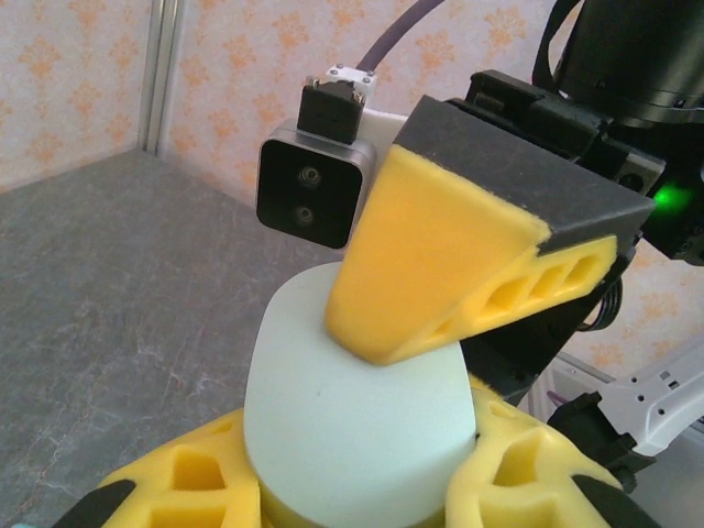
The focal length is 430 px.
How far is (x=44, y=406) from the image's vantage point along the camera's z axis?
0.379 m

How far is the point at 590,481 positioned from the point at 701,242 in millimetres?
183

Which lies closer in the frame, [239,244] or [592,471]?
[592,471]

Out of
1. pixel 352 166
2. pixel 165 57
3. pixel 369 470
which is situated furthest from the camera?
pixel 165 57

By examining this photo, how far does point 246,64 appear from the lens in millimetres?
698

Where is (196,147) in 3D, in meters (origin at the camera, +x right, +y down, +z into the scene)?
(-0.278, -0.216, 0.797)

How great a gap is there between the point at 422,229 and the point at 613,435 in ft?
1.496

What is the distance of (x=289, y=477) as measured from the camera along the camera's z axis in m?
0.063

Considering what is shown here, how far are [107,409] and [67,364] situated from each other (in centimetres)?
6.4

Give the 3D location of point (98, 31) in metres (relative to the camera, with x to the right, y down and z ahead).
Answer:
(-0.349, -0.328, 0.602)

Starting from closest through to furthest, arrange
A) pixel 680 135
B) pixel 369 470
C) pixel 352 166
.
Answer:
pixel 369 470 < pixel 352 166 < pixel 680 135

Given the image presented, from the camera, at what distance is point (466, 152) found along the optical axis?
8.3 cm

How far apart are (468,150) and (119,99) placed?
0.771 m

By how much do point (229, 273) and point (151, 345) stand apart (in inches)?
6.48

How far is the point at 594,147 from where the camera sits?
0.121 metres

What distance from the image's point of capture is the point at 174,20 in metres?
0.681

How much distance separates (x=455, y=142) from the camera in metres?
0.085

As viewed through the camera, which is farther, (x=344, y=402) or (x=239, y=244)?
(x=239, y=244)

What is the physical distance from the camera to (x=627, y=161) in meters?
0.119

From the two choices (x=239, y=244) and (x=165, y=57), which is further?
(x=165, y=57)

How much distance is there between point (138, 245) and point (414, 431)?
58.9 cm

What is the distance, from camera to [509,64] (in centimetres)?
59.3

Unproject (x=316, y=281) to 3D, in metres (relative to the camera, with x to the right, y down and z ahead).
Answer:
(-0.007, 0.003, 0.093)
